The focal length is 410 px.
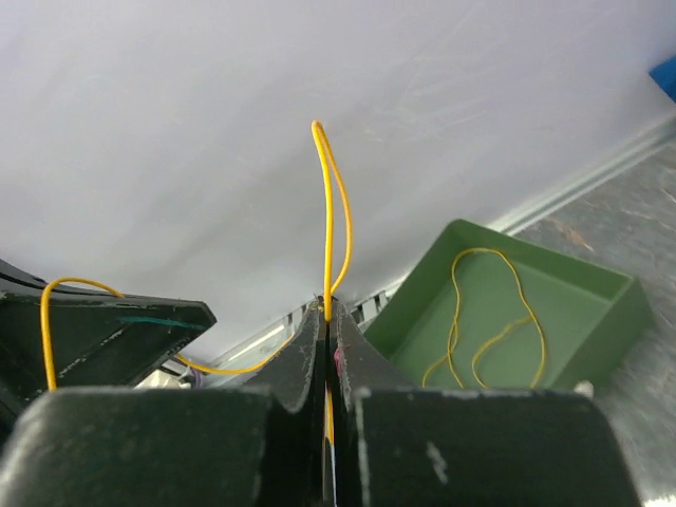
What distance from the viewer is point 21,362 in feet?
0.566

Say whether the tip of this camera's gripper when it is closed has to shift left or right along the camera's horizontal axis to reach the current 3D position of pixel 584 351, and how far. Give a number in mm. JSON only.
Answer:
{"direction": "right", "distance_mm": 182}

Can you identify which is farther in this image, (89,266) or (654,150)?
(89,266)

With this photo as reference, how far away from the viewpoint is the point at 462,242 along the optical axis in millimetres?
475

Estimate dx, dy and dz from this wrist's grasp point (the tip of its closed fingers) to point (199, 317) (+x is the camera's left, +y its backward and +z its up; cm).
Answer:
(6.5, -5.2, -1.0)

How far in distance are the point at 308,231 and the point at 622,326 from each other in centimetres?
36.0

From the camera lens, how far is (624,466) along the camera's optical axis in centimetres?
3.0

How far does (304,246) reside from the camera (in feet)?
1.866

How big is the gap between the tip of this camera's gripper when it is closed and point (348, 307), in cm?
47.3

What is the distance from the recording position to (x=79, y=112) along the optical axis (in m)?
0.419

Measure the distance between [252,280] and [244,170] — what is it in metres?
0.187

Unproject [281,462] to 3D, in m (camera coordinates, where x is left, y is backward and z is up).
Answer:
(0.006, -0.041, -0.021)

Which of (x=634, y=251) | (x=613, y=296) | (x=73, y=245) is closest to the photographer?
(x=613, y=296)

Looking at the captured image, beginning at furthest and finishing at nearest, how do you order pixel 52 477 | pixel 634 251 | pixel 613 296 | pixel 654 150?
1. pixel 654 150
2. pixel 634 251
3. pixel 613 296
4. pixel 52 477

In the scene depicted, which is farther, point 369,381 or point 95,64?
point 95,64

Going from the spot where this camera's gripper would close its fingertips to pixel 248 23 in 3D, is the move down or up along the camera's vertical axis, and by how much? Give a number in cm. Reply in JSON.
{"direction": "up", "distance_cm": 23.2}

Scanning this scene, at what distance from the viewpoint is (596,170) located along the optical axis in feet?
1.541

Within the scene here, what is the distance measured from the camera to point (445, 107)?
445 mm

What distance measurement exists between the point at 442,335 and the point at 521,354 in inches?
3.54

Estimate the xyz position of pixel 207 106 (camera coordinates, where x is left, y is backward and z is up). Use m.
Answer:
(0.133, -0.425, 0.153)

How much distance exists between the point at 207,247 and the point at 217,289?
0.281ft

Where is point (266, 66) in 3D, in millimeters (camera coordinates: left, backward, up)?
(68, -402, 184)

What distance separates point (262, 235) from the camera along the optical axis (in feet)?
1.803

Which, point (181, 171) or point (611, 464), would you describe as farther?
point (181, 171)

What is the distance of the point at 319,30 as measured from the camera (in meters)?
0.383

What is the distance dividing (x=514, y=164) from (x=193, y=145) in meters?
0.378

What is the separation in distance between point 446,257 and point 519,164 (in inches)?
5.98
